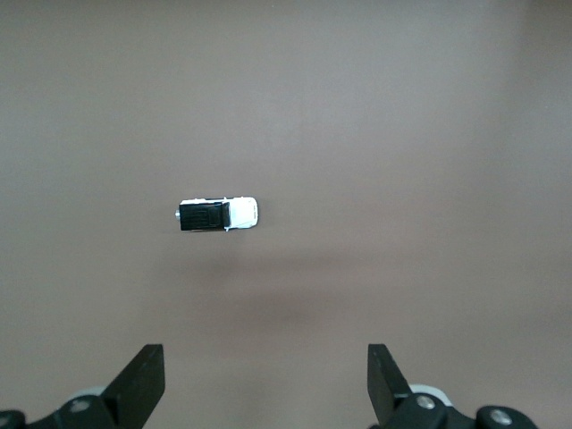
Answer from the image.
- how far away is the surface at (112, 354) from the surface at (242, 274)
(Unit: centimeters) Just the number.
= 29
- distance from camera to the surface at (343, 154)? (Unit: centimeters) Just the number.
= 59
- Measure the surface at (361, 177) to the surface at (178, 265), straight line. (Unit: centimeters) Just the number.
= 36
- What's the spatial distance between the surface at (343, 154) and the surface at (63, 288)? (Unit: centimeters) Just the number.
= 55
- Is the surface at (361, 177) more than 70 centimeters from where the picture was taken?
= no
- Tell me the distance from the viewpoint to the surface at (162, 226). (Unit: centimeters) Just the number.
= 61
